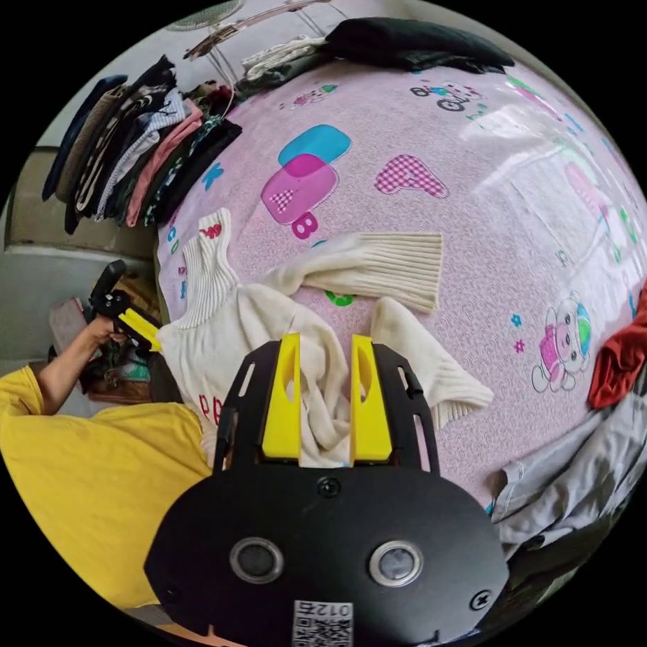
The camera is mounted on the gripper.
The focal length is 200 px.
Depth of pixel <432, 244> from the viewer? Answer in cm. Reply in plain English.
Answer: Pixel <432, 244> is at a depth of 18.1cm.
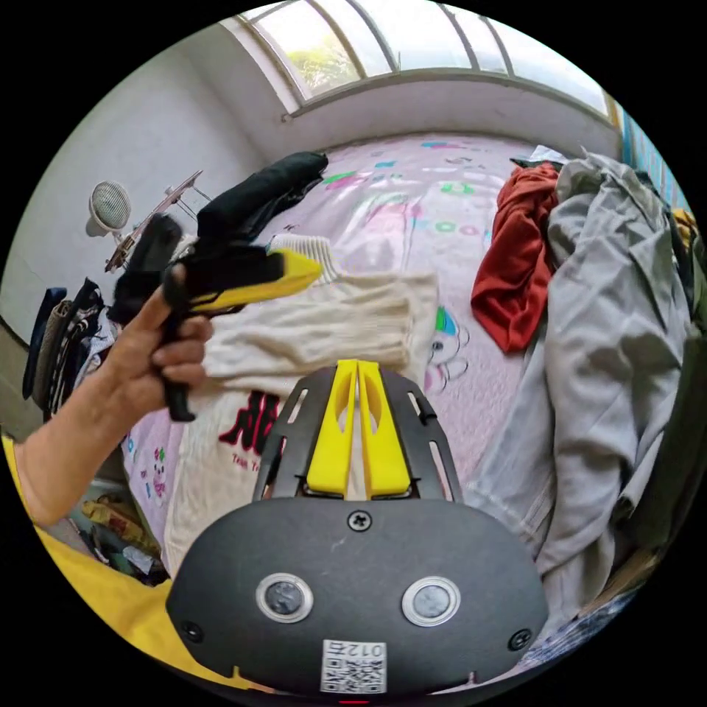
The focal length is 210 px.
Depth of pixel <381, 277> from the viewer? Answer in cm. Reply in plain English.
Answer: Pixel <381, 277> is at a depth of 29.1cm.
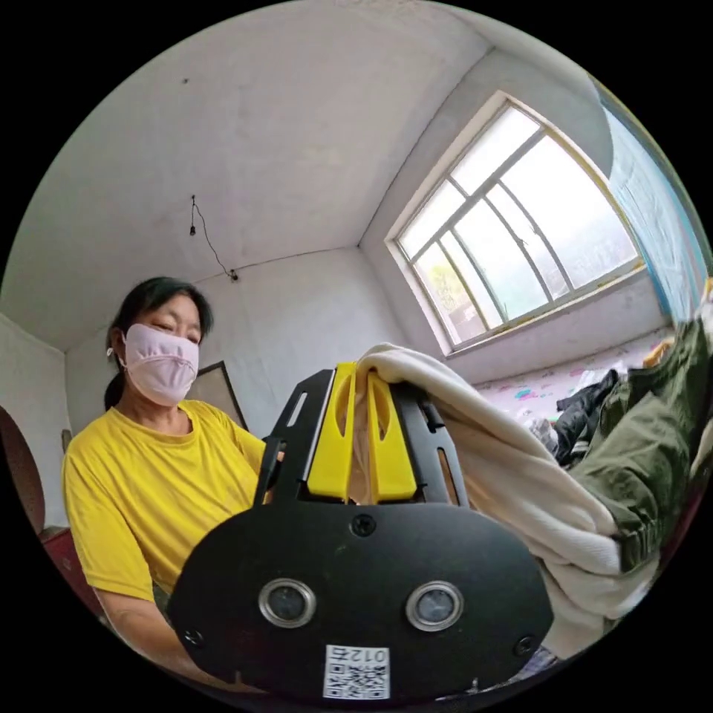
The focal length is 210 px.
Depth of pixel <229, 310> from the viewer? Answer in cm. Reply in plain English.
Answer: Pixel <229, 310> is at a depth of 230.2cm.
